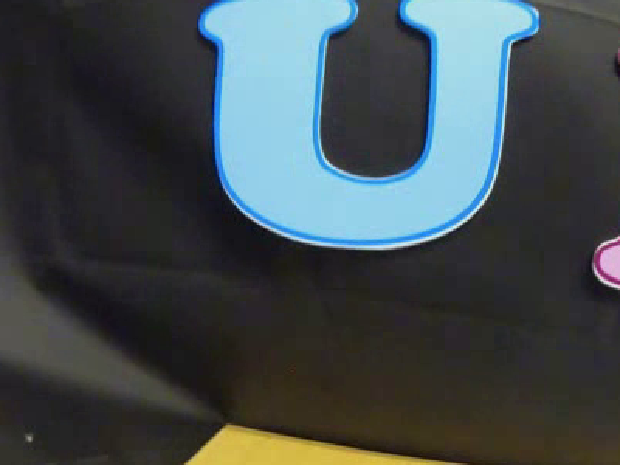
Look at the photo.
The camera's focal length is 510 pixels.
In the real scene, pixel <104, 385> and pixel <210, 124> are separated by 39.4 cm, point to point.
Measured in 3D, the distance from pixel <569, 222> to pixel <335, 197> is 22.6 cm.
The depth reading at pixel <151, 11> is 49.5 cm.
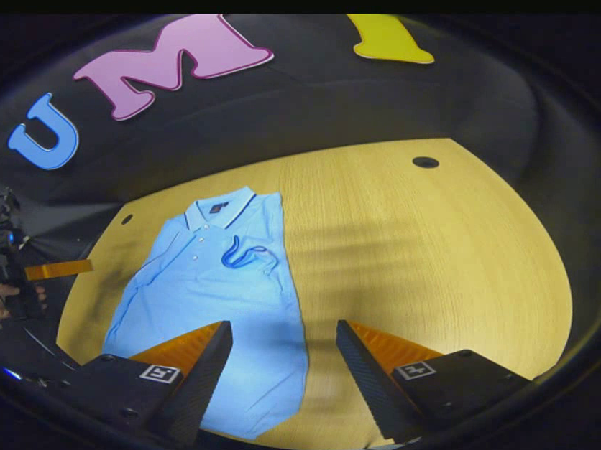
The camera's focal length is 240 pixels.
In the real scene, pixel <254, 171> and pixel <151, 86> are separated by 38.4 cm, point to point.
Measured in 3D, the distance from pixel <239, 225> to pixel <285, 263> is 14.6 cm.
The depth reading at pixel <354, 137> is 54.8 cm.
